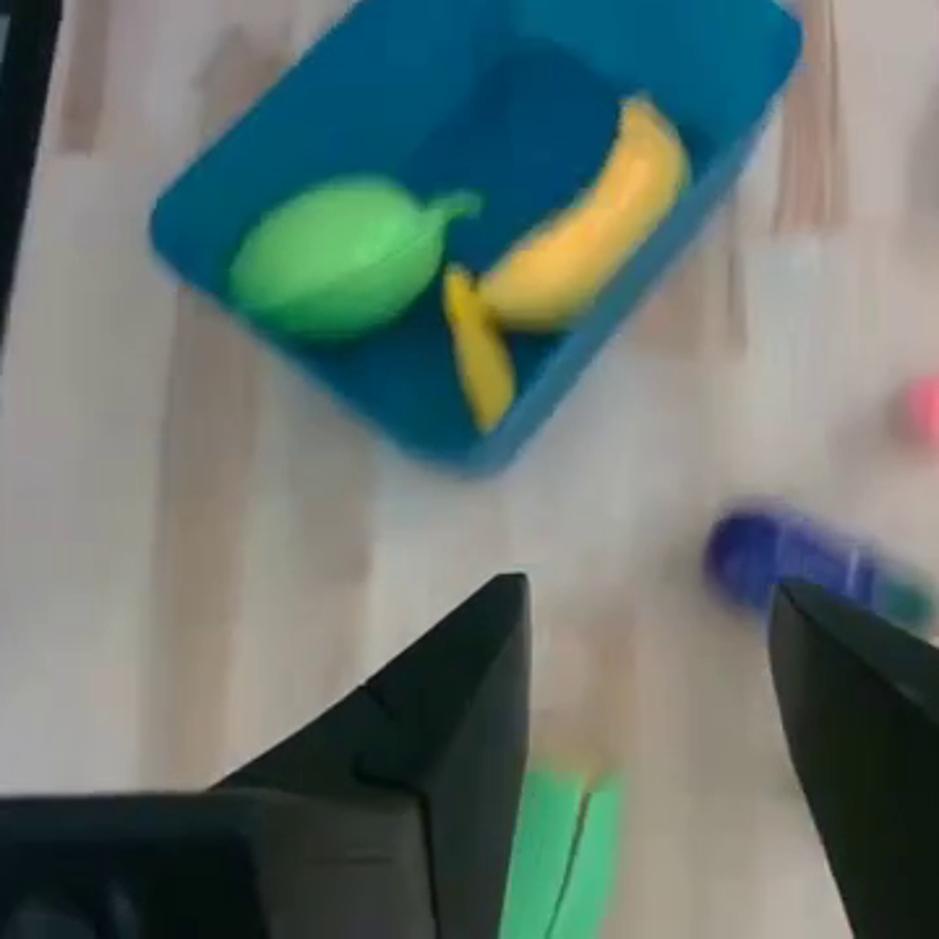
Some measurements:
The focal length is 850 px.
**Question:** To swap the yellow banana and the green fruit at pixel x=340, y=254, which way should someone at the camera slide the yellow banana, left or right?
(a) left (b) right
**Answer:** a

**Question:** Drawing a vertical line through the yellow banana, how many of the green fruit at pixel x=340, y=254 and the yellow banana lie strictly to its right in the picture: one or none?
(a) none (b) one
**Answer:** a

